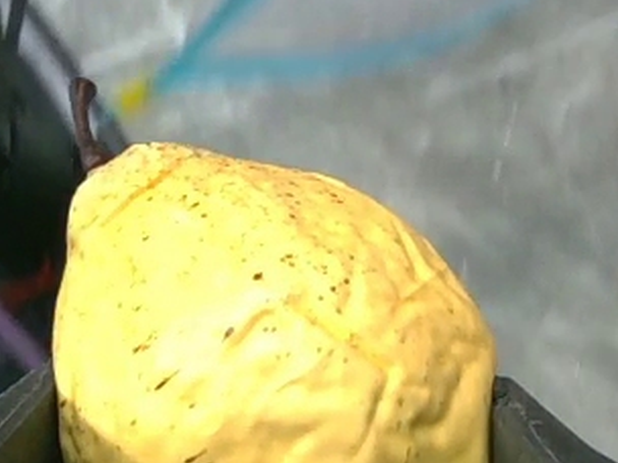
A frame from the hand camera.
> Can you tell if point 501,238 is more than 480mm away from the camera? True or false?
False
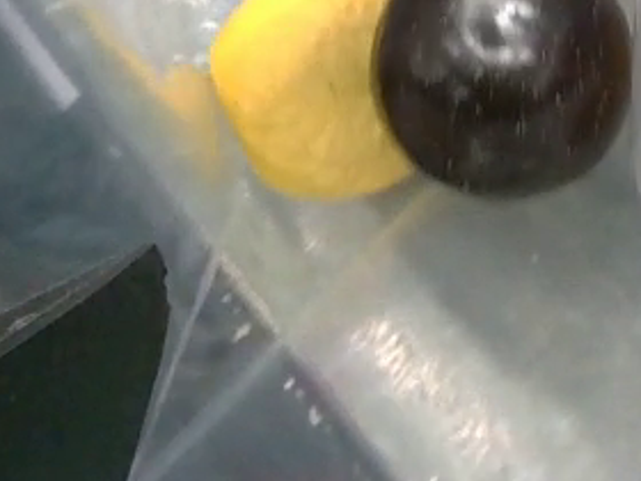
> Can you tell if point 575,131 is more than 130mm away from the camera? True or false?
True
